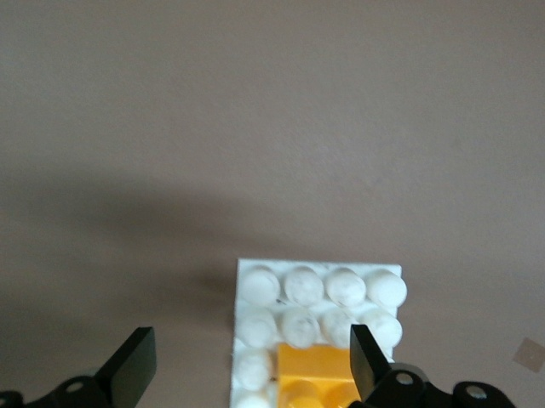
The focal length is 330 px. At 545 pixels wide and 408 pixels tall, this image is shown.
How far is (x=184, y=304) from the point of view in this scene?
0.817 ft

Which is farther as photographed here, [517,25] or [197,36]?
[517,25]

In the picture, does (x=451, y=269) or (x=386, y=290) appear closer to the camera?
(x=386, y=290)

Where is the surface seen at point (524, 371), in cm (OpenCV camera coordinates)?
(22.0, 14.5, 28.9)

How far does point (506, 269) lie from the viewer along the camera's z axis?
0.906 feet

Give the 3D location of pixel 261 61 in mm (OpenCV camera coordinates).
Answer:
(-10, -105, 236)

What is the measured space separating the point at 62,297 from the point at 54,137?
11.5cm

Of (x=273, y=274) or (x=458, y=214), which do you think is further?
(x=458, y=214)

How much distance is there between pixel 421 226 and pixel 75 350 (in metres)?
0.28

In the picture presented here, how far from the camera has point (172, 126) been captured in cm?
23.4

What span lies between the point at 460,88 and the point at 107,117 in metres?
0.26

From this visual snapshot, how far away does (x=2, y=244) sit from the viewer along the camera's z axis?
0.754 ft

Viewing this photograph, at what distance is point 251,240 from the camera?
0.25 meters

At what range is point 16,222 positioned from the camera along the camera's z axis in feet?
0.75

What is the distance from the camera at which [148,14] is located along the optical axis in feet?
0.74

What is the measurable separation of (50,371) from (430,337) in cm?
29.9

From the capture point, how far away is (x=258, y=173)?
0.24 metres

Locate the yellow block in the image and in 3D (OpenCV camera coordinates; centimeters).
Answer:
[314, 371], at (2.7, 11.1, 22.2)
